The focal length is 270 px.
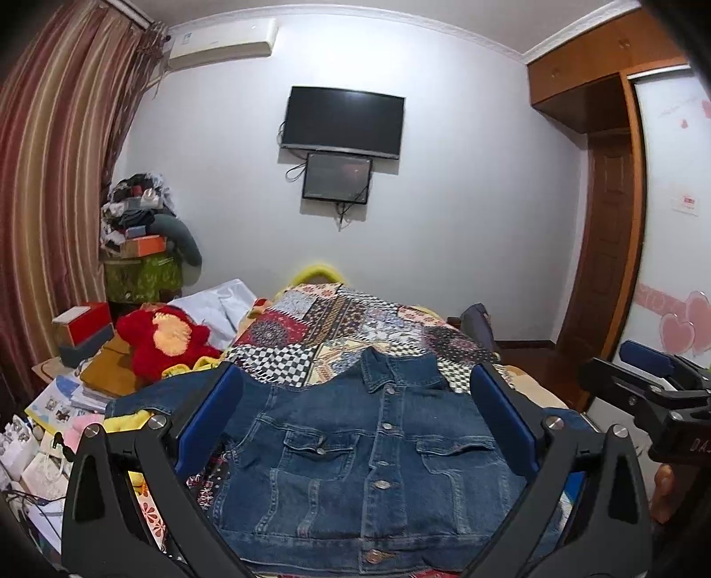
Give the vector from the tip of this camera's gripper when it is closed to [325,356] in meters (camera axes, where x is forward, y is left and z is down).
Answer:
(0.523, 0.076, 0.140)

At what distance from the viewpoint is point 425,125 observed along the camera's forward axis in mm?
1527

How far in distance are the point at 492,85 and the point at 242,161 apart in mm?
1877

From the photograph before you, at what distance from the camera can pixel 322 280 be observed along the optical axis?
1.746 meters

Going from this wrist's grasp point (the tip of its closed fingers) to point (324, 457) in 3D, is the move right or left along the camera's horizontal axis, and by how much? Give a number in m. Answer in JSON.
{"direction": "left", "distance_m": 0.051}

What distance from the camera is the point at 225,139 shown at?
4.817 ft

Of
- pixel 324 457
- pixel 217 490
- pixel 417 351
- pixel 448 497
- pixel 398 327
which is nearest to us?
pixel 448 497

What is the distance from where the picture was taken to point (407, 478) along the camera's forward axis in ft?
0.876

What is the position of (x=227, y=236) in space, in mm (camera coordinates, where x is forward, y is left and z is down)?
(1649, 849, -322)

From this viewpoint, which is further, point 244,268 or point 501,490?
point 244,268

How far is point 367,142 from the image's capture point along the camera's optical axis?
1496mm

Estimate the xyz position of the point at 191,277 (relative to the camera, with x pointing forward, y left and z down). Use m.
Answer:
(1.693, 1.173, -0.056)

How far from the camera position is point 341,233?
67.10 inches

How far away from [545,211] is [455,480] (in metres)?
2.165

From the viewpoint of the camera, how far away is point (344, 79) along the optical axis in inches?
55.60

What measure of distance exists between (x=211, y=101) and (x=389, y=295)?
6.145 ft

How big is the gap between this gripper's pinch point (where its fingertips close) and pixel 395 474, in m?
0.271

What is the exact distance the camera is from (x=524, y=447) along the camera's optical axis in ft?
0.201

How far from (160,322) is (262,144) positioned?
4.425 feet

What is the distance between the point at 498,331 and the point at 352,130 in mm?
1825

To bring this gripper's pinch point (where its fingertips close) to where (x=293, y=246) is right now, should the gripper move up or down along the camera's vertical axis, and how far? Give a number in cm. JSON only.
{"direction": "up", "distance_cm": 28.1}

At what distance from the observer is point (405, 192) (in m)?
1.653

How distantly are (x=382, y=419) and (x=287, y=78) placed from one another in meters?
1.925

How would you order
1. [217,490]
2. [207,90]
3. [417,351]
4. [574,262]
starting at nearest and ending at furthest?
1. [217,490]
2. [417,351]
3. [207,90]
4. [574,262]

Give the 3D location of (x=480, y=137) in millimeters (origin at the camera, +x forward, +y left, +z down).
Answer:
(1554, -857, -1027)

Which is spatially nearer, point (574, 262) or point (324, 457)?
point (324, 457)

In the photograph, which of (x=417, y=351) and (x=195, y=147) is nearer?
(x=417, y=351)
